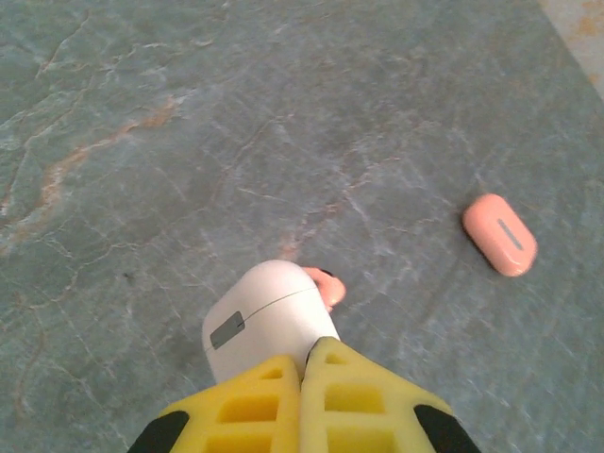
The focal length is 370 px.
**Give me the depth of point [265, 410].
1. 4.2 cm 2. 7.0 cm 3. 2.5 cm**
2. 7.0 cm

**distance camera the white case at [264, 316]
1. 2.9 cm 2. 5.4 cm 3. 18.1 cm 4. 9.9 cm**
4. 9.9 cm

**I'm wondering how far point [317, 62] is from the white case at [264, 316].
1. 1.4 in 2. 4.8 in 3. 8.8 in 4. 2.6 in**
3. 8.8 in

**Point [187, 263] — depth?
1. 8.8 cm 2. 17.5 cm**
2. 17.5 cm

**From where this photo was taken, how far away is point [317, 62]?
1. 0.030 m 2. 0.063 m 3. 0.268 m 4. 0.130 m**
3. 0.268 m

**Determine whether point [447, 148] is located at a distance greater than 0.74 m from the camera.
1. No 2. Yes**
1. No

